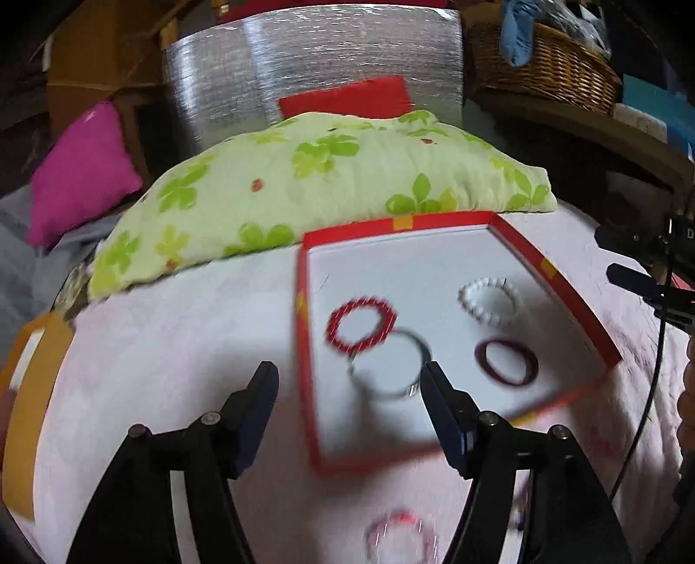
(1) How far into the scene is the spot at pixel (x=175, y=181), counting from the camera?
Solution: 0.337 m
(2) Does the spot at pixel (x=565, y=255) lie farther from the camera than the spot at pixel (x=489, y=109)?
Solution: No
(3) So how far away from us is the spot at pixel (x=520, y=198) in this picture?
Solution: 0.362 m
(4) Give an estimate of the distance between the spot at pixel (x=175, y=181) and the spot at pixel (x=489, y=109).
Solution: 0.955 m
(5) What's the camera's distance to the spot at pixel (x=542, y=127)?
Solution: 0.680 m
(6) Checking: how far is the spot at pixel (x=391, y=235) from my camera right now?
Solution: 0.328 m
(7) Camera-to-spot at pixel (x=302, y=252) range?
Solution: 0.295 m
